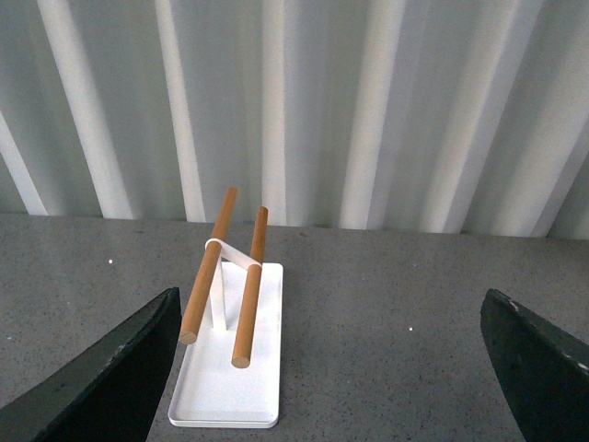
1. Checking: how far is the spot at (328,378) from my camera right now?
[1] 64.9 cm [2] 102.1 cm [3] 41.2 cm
3
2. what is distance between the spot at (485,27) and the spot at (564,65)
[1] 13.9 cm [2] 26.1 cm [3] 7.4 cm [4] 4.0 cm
1
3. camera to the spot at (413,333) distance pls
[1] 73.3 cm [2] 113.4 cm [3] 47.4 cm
3
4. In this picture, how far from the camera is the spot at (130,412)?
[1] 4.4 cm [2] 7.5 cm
2
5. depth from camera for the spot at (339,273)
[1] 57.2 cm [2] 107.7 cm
1
